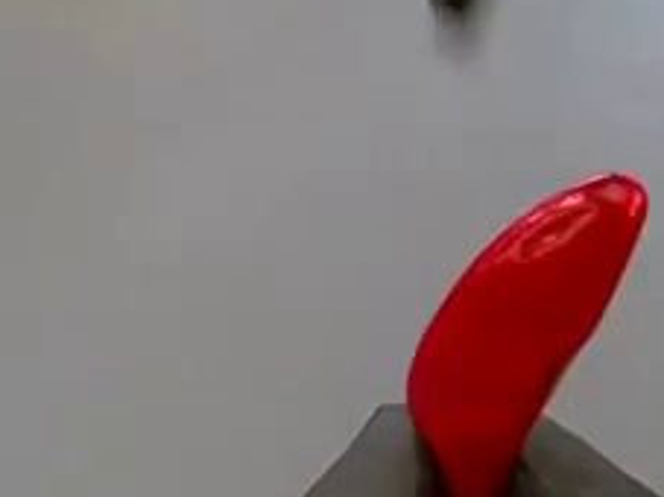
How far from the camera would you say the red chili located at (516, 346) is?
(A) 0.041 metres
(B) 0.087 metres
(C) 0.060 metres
B
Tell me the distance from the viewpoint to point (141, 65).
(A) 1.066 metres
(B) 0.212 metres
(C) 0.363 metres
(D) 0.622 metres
C
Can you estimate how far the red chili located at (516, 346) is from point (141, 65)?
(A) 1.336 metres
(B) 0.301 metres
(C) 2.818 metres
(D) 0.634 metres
B
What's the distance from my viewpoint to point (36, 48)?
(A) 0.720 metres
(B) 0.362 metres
B
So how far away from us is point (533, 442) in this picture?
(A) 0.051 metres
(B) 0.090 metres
B
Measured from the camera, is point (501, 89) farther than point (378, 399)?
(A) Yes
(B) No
A
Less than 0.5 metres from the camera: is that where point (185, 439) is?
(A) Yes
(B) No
A
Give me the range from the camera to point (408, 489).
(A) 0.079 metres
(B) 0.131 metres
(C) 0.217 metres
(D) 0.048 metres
A
